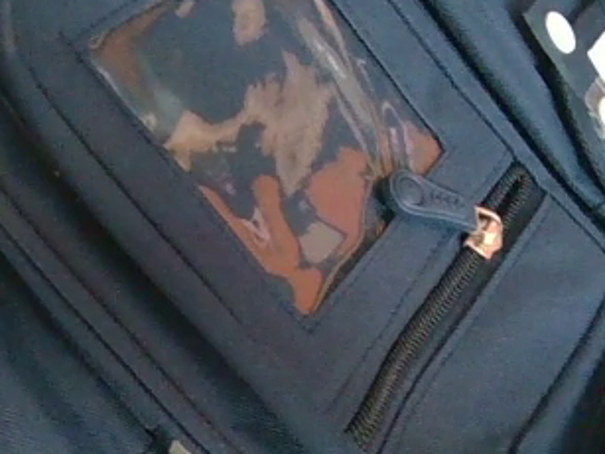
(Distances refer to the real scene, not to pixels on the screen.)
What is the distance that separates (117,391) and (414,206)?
9.2 cm

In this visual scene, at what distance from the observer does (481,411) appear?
0.20 meters

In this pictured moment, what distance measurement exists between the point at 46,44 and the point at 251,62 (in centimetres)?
5.4

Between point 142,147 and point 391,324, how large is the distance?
0.246 ft

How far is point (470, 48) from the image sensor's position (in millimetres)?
248

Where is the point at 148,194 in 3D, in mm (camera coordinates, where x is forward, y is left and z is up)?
(165, 33, 7)

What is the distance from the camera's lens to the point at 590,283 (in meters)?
0.24

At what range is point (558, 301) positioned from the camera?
0.748ft

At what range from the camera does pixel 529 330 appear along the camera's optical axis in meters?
0.22

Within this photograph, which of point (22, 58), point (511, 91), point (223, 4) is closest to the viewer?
point (22, 58)

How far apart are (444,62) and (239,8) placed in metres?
0.07

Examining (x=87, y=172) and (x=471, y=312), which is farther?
(x=471, y=312)

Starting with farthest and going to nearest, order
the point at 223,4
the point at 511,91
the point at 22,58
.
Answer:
the point at 511,91, the point at 223,4, the point at 22,58

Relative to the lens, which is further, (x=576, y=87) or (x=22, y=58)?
(x=576, y=87)

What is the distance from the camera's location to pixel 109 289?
0.16 meters

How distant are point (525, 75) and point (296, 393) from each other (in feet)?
0.45

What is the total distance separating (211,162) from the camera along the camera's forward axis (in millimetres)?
180

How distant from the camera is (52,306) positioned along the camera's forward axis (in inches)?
6.16

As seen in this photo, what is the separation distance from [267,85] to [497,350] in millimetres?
91

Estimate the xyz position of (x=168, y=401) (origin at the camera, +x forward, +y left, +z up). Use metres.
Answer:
(0.161, 0.028, -0.037)

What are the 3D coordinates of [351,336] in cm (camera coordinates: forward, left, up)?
(18.7, -1.2, -2.6)

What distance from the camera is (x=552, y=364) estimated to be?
218 millimetres

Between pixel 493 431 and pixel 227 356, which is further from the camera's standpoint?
pixel 493 431
